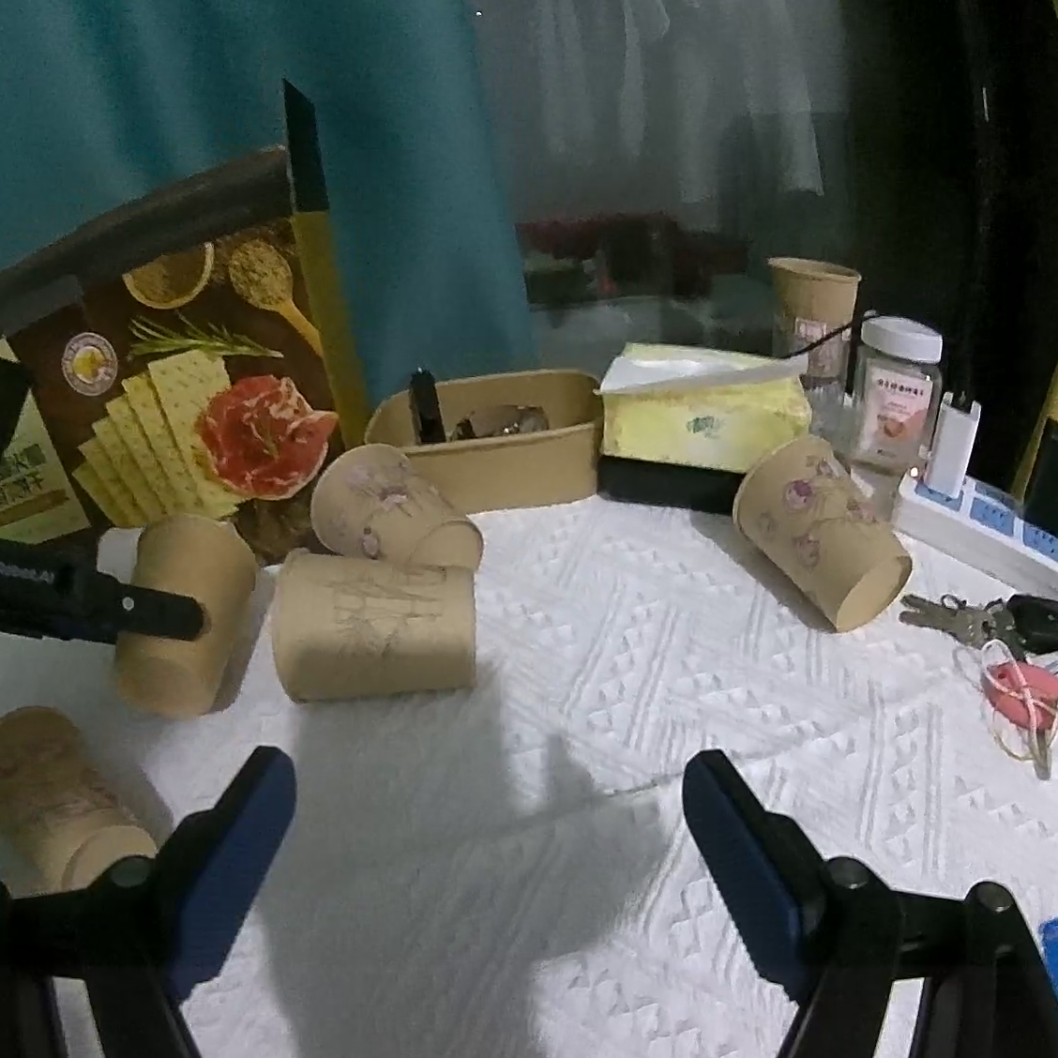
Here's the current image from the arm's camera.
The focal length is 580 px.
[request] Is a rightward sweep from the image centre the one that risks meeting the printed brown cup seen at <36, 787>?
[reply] No.
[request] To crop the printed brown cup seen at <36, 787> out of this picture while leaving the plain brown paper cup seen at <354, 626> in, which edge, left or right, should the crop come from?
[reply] Left.
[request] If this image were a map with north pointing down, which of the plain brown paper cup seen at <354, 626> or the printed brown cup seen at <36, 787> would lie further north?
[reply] The printed brown cup.
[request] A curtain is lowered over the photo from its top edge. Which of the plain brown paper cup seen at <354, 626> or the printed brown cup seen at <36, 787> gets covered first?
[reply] The plain brown paper cup.
